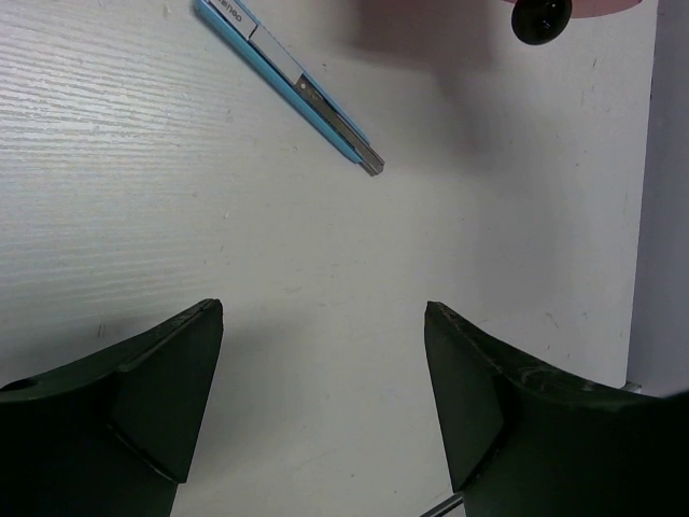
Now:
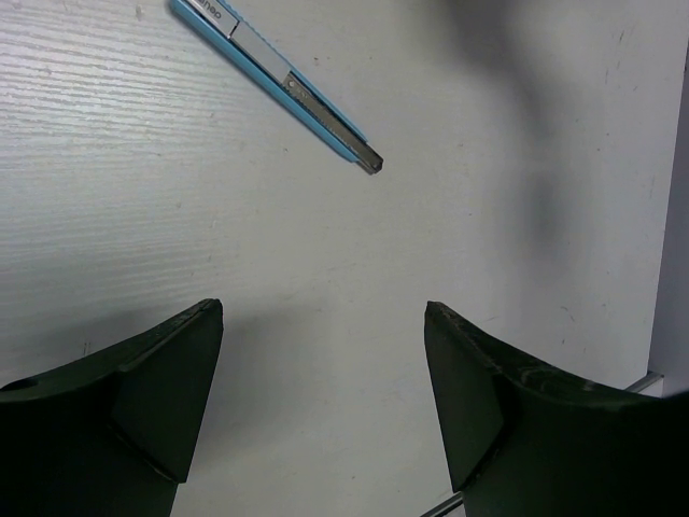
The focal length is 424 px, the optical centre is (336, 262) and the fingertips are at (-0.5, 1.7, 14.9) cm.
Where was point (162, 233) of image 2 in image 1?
[178, 221]
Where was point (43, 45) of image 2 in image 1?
[76, 36]
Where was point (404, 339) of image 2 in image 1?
[401, 338]
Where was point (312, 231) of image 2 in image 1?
[318, 227]
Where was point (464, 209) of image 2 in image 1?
[457, 214]
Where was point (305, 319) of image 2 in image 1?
[307, 315]
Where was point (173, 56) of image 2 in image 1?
[195, 54]
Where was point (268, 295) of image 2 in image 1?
[273, 290]
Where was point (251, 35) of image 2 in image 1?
[268, 38]
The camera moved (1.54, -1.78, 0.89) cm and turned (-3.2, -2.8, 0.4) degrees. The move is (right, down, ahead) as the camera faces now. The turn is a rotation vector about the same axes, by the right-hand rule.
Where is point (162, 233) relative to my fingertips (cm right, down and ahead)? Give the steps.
Match in image 1: (178, 221)
Lens distortion: small
Without the rotation = (178, 221) rotated by (3.2, 2.8, -0.4) degrees = (200, 199)
Disparity in x = 200 - 162 = 38 px
Pixels from centre = 200 - 336 = -136 px
Depth = (focal length · move right - pixels from centre · move ahead) / disparity = (424 · 1.54 - (-136) · 0.89) / 38 = (652.96 - (-121.04)) / 38 = 774 / 38 = 20.4 cm
Right of the camera = (x - centre x) · depth / focal length = (162 - 336) · 20.4 / 424 = -8.4 cm
Down from the camera = (y - centre y) · depth / focal length = (233 - 262) · 20.4 / 424 = -1.4 cm
From the fingertips = (right, down, depth) - fingertips = (-8.4, -1.4, 20.4) - (-0.5, 1.7, 14.9) = (-7.9, -3.1, 5.5) cm
Between the fingers? no
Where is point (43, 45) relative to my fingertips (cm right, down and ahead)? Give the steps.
Match in image 1: (76, 36)
Lens distortion: small
Without the rotation = (76, 36) rotated by (3.2, 2.8, -0.4) degrees = (94, 14)
Disparity in x = 94 - 43 = 51 px
Pixels from centre = 94 - 336 = -242 px
Depth = (focal length · move right - pixels from centre · move ahead) / disparity = (424 · 1.54 - (-242) · 0.89) / 51 = (652.96 - (-215.38)) / 51 = 868.34 / 51 = 17.0 cm
Right of the camera ≈ -11.9 cm
Down from the camera ≈ -8.8 cm
From the fingertips = (right, down, depth) - fingertips = (-11.9, -8.8, 17.0) - (-0.5, 1.7, 14.9) = (-11.4, -10.5, 2.1) cm
Between the fingers? no
